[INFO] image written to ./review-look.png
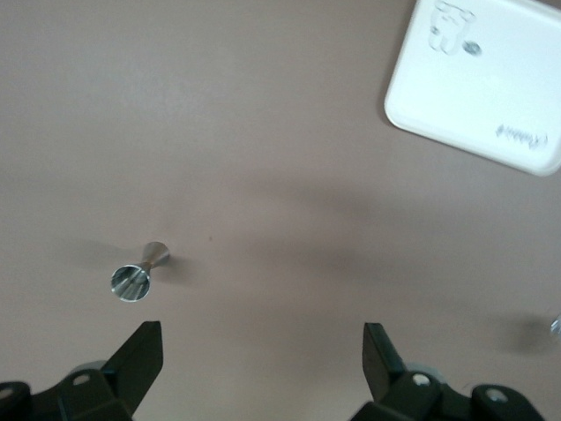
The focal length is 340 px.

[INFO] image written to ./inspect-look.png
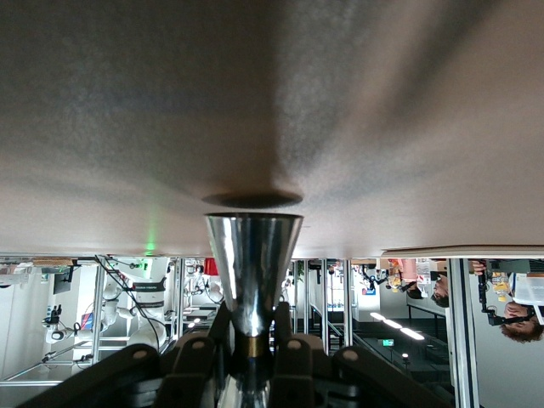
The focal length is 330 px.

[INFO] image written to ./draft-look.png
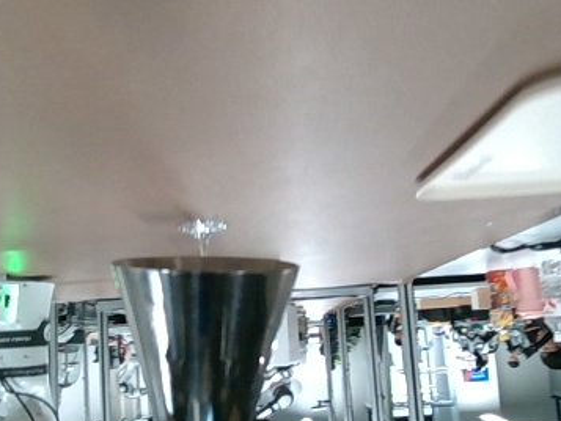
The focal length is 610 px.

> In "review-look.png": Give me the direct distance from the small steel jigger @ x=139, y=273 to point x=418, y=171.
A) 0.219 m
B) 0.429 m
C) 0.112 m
B) 0.429 m
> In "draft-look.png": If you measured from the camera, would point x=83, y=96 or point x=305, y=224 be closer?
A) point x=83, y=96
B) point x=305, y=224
A) point x=83, y=96
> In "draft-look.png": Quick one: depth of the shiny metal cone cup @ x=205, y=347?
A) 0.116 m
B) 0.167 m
A) 0.116 m
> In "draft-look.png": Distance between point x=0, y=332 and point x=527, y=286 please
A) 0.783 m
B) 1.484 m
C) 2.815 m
B) 1.484 m
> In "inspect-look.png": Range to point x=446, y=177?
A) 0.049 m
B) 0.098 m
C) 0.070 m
B) 0.098 m
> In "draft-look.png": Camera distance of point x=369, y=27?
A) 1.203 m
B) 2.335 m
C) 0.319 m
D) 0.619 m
C) 0.319 m
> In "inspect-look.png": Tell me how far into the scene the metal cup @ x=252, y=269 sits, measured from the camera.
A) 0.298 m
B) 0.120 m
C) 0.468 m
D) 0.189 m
B) 0.120 m
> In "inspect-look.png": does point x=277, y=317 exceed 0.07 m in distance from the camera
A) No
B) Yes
B) Yes
